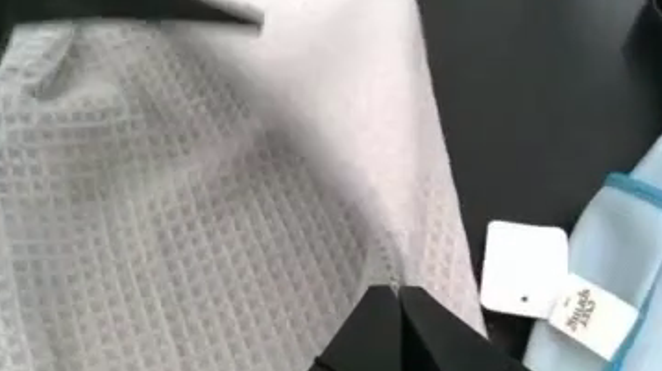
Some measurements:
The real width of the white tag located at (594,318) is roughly 3 cm.
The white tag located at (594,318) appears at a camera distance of 25 cm.
